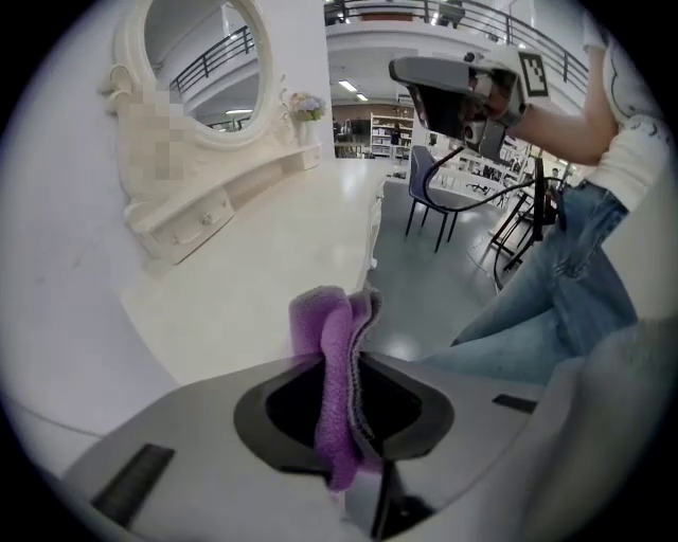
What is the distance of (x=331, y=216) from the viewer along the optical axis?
291 millimetres

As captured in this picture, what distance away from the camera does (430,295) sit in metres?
1.078

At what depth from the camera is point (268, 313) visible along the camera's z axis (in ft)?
0.520

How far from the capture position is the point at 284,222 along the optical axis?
0.938 feet

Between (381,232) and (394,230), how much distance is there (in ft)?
0.514

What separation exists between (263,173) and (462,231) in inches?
83.74

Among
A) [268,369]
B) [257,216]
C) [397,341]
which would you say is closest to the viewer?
[268,369]

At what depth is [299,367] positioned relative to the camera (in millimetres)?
79

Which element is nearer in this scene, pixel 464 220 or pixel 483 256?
pixel 483 256

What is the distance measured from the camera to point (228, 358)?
125 mm

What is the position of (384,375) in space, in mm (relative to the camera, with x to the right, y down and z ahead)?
(22, 54, 72)

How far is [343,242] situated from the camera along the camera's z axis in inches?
9.20

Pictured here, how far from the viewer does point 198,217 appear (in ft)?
0.750

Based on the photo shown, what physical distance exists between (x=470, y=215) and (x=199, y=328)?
3016 millimetres

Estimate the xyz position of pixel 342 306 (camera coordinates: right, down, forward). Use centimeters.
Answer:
(0.1, 2.4, 10.8)

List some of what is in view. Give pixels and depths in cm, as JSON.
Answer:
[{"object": "pale tabletop", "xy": [266, 266], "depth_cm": 20.8}, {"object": "folded cloth", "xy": [339, 365], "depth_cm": 9.1}]

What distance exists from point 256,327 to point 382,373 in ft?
0.429

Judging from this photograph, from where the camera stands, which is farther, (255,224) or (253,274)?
(255,224)
